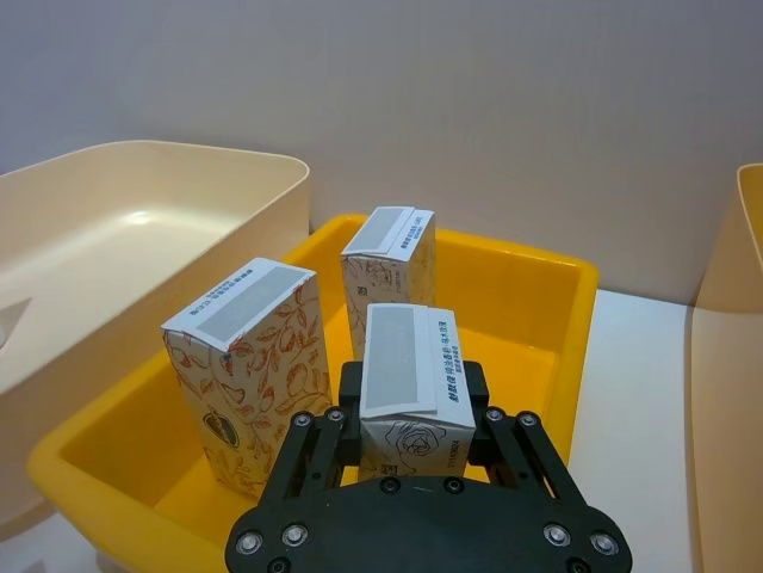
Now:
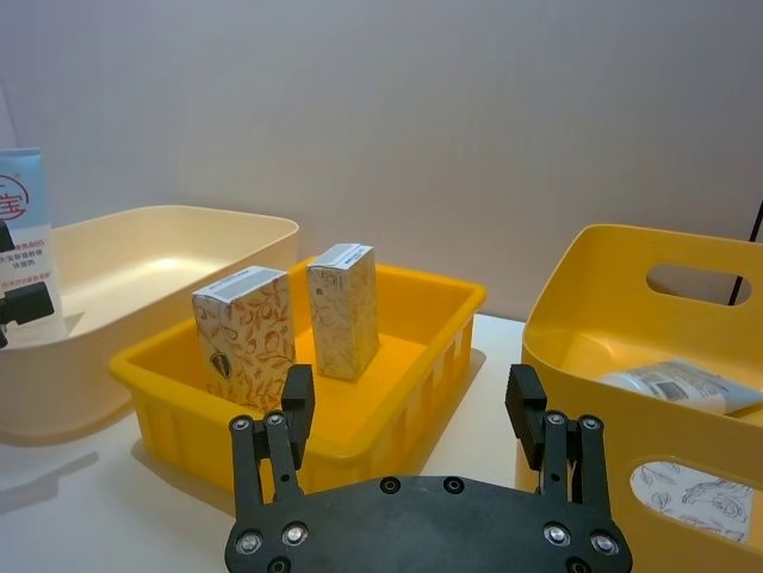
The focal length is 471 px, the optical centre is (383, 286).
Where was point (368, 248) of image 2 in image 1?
[428, 216]
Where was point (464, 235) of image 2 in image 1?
[540, 178]
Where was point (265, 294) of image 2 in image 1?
[283, 315]
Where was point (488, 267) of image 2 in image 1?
[570, 221]
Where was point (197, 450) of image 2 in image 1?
out of view
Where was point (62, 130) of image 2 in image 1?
out of view
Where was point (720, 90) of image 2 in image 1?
out of view
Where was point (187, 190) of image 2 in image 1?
[155, 119]
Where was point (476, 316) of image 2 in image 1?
hidden
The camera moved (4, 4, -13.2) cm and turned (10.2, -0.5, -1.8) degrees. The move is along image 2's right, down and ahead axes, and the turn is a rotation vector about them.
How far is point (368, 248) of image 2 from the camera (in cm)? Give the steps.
In image 1: (428, 216)
Lens distortion: small
Without the rotation = (428, 216) rotated by (-10.2, 0.5, 1.8) degrees = (433, 302)
Disparity in x = 433 − 368 = 65 px
Pixels from centre = 433 − 383 = 50 px
Depth = (focal length × move right − pixels from centre × move ahead) ÷ disparity = (471 × 4 − 50 × (-13.2)) ÷ 65 = (1884 − (-660)) ÷ 65 = 2544 ÷ 65 = 39.1 cm
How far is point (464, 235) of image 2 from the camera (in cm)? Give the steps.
In image 1: (540, 178)
Lens distortion: small
Without the rotation = (540, 178) rotated by (-10.2, 0.5, 1.8) degrees = (543, 268)
Disparity in x = 543 − 464 = 79 px
Pixels from centre = 543 − 383 = 160 px
Depth = (focal length × move right − pixels from centre × move ahead) ÷ disparity = (471 × 4 − 160 × (-13.2)) ÷ 79 = (1884 − (-2112)) ÷ 79 = 3996 ÷ 79 = 50.6 cm
